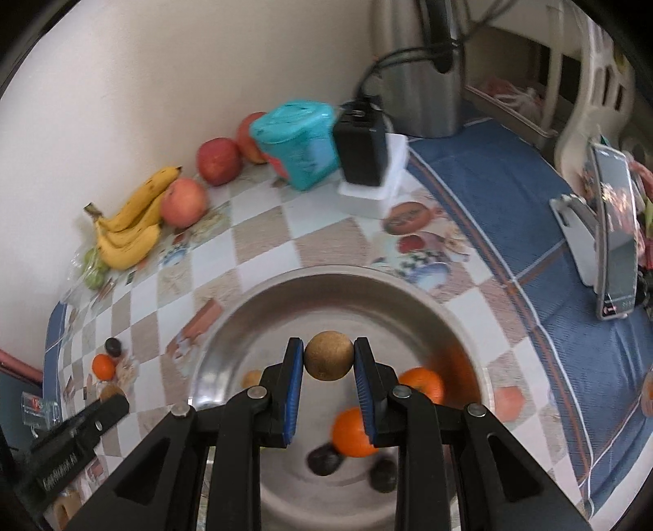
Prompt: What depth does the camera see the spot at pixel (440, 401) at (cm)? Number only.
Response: 13.8

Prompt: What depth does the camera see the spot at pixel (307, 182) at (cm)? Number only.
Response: 27.7

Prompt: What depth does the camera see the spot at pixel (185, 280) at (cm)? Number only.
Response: 27.8

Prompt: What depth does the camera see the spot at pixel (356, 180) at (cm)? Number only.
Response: 22.4

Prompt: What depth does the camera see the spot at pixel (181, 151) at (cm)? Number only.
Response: 34.8

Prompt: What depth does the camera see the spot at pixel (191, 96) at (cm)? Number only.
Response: 27.9

